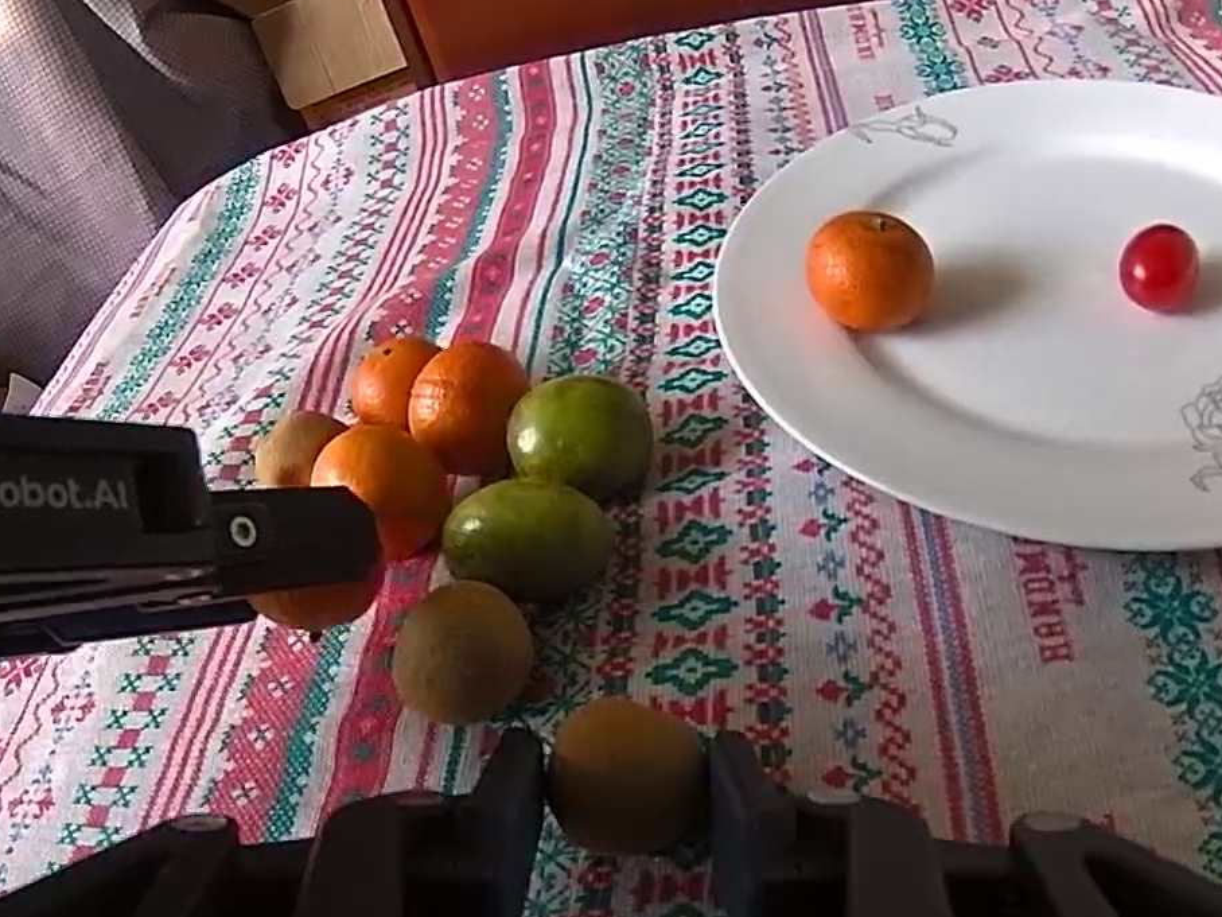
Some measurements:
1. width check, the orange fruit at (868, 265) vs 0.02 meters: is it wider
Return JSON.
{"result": true}
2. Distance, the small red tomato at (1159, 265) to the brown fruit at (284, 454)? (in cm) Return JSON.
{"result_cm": 22.3}
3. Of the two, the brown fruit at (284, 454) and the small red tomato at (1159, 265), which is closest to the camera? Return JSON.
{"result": "small red tomato"}
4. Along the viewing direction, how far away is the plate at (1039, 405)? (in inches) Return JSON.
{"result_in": 8.2}
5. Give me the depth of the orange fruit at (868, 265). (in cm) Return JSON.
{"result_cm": 22.2}
